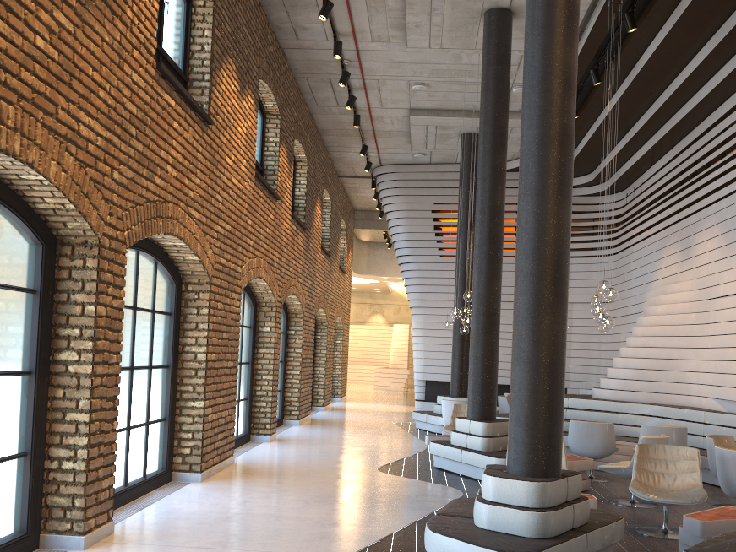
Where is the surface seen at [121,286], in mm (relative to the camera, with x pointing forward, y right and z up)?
(5865, -1922, -87)

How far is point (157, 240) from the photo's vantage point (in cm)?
736

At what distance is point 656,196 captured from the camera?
14.1m

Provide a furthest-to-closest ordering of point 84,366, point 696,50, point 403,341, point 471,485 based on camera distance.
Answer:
1. point 403,341
2. point 696,50
3. point 471,485
4. point 84,366

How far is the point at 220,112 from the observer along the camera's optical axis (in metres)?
8.50

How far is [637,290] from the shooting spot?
574 inches

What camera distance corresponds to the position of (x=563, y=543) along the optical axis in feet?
15.1

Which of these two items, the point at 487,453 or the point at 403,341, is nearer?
the point at 487,453

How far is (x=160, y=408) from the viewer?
7853 mm

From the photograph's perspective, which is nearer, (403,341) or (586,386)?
(586,386)

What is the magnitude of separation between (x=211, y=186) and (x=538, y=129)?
4.19 meters

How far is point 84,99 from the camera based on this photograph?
5.24m

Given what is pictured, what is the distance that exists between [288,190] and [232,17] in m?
4.12

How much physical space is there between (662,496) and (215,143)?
18.9 ft

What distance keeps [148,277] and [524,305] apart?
158 inches

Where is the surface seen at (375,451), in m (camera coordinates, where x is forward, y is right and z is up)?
(11.15, 0.11, -2.68)

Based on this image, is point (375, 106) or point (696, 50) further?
point (375, 106)

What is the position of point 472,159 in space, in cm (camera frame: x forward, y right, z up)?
(1509, 210, 231)

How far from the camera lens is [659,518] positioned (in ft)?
23.3

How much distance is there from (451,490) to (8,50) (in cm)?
606

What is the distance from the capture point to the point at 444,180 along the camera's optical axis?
18.2 metres

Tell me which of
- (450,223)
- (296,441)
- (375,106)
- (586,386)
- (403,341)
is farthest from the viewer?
(403,341)

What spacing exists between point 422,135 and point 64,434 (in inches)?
450
